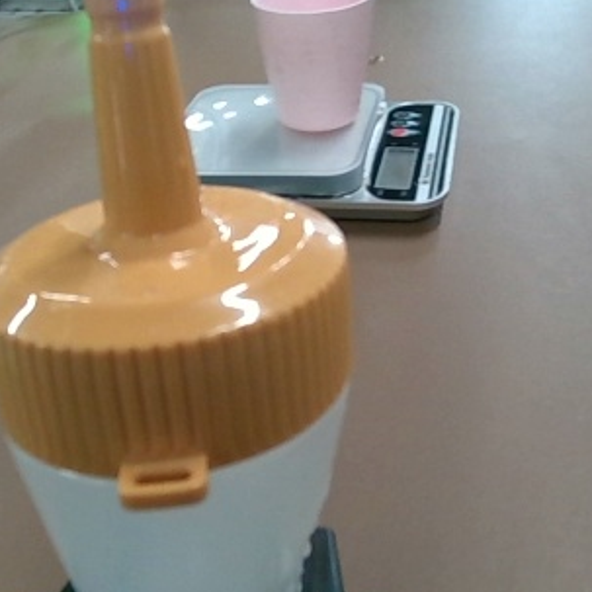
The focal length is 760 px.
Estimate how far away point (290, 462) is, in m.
0.099
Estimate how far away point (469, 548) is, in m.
0.288
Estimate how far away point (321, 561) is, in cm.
14.2
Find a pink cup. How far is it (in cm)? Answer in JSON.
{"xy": [315, 20], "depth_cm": 44.4}
